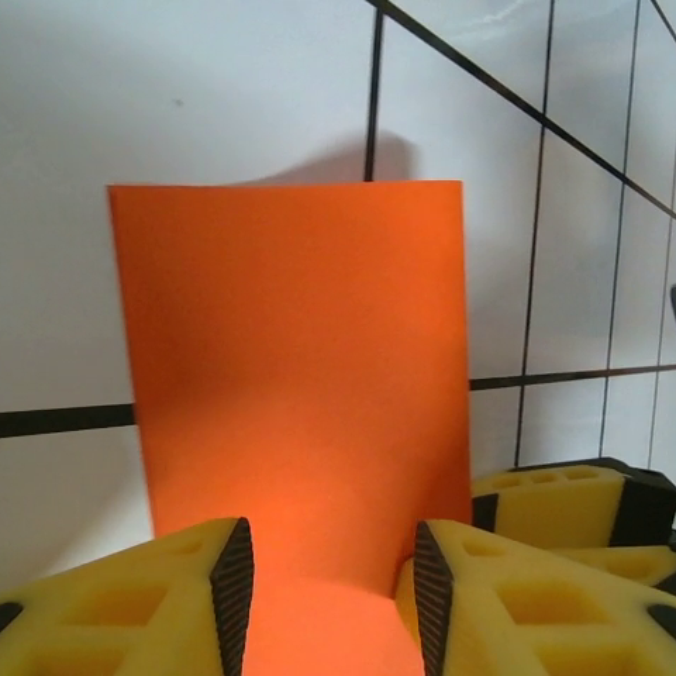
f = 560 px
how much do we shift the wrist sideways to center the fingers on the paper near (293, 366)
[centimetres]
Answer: 0.9 cm left.
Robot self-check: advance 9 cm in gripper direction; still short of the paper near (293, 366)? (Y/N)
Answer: N.
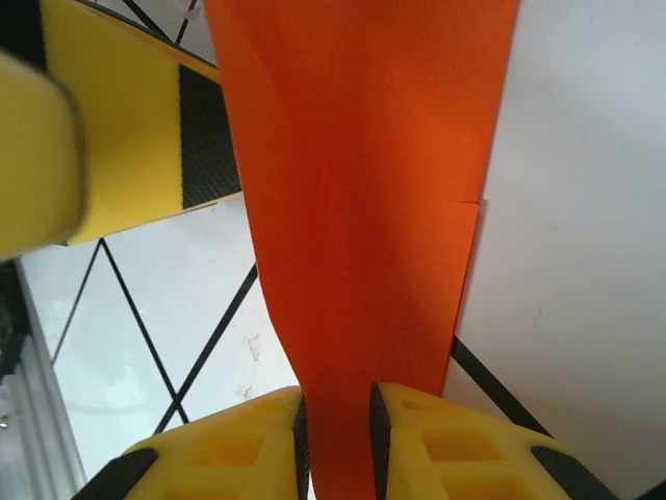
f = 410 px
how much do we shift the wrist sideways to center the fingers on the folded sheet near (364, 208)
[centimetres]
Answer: 0.6 cm right.
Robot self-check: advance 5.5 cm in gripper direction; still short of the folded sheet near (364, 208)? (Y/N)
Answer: N.
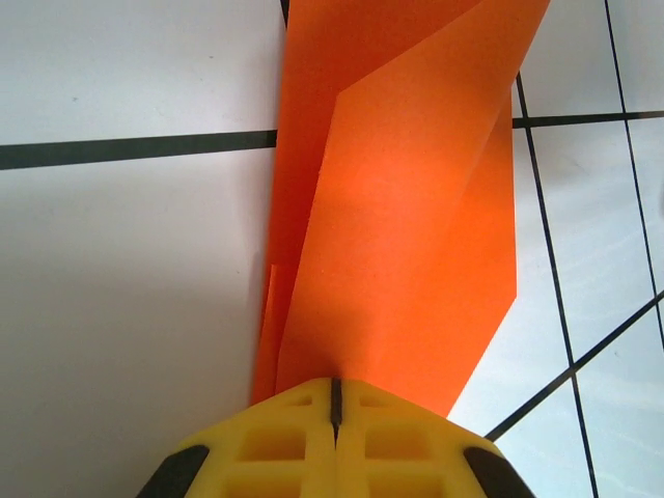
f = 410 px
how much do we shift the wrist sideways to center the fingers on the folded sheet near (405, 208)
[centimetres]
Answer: 1.4 cm right.
